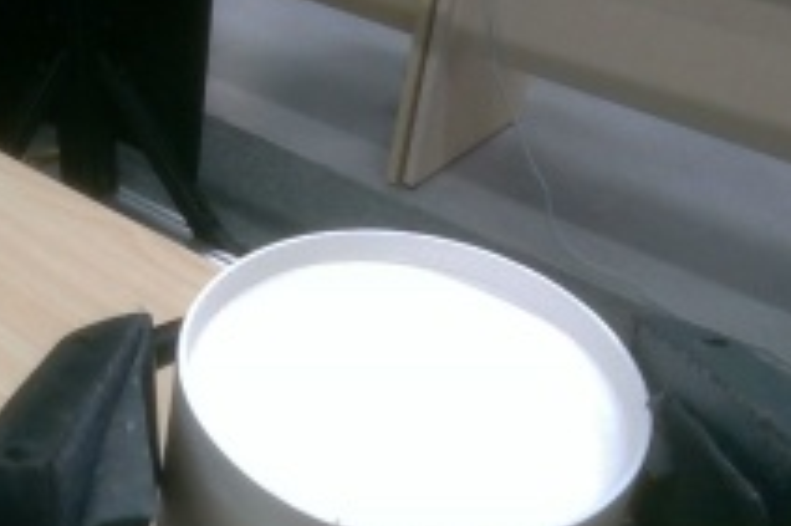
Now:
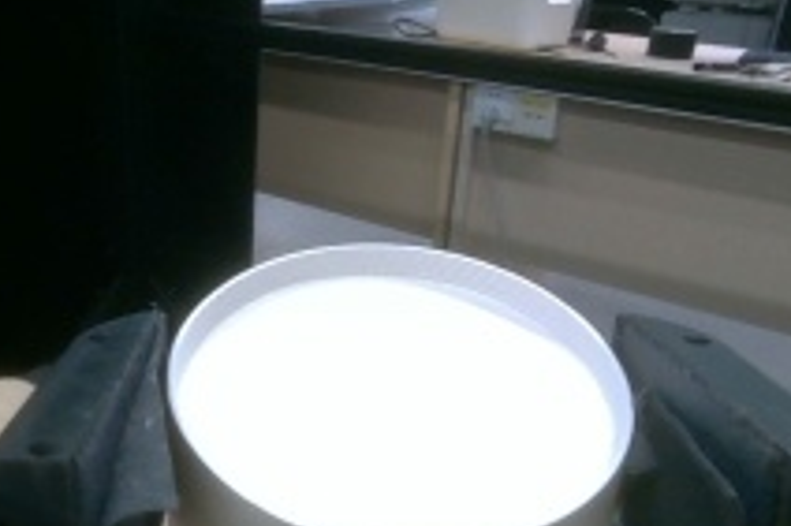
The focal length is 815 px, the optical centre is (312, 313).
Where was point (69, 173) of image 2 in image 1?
out of view
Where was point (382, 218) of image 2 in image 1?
[359, 7]
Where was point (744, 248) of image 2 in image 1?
[750, 60]
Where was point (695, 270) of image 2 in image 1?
[694, 83]
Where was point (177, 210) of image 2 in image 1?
out of view
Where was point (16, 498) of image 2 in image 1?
on the gripper
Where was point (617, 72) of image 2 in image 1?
out of view
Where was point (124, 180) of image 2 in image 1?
out of view
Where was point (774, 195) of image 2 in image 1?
out of view
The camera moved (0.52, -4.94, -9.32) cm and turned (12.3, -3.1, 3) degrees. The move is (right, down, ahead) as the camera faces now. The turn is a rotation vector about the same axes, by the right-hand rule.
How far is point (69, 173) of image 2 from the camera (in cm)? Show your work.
Match in image 1: out of view, so can't triangulate
Estimated depth: about 137.3 cm
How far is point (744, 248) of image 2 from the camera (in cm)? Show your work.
Match in image 1: (750, 60)
Lens distortion: small
Corrected for the turn = (750, 60) rotated by (-12.3, 3.1, -3) degrees = (778, 215)
Parallax in x = 778 - 744 = 34 px
Pixels from centre = 778 - 312 = 466 px
Depth = (focal length * move right - pixels from centre * move ahead) / parallax = (815 * 0.52 - 466 * (-9.32)) / 34 = (423.8 - (-4343.12)) / 34 = 4766.92 / 34 = 140.2 cm
